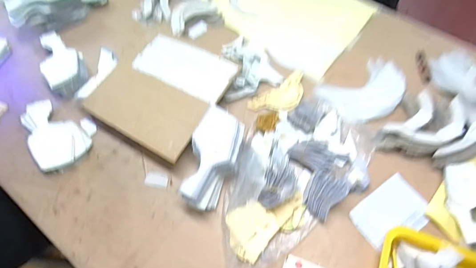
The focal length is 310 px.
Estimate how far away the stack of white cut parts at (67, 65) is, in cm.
80.7
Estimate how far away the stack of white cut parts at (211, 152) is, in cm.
64.3
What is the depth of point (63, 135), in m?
0.726
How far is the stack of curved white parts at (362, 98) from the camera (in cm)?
76.8
